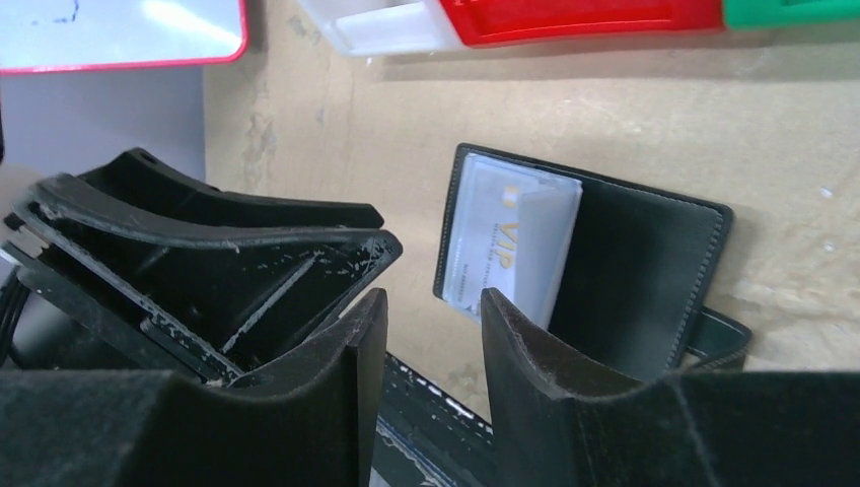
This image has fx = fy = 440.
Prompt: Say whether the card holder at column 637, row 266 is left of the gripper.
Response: No.

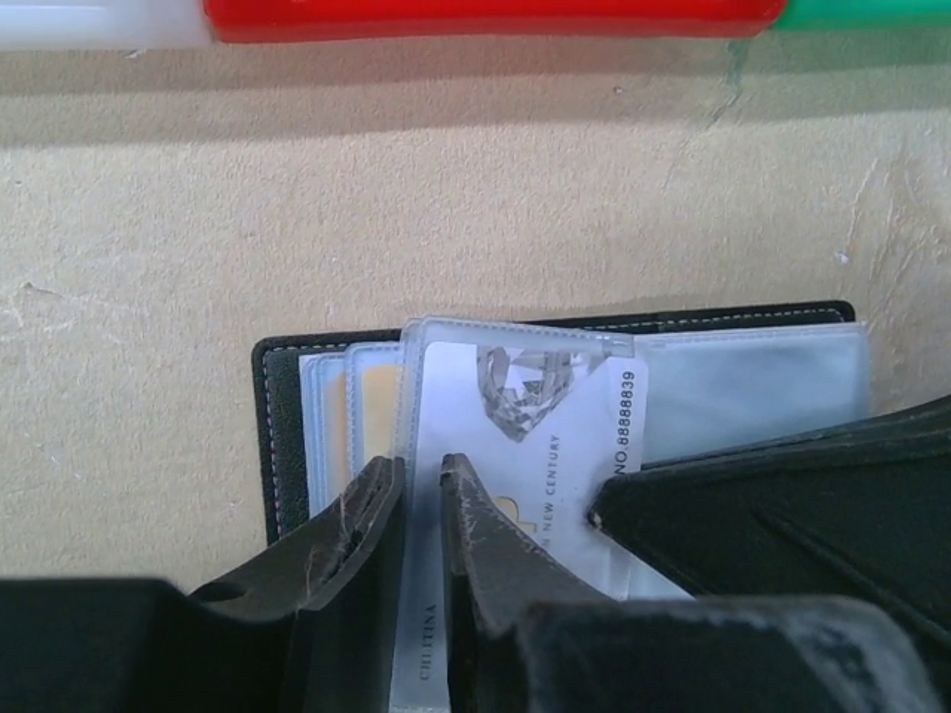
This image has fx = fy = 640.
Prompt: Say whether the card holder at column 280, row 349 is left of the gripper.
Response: Yes.

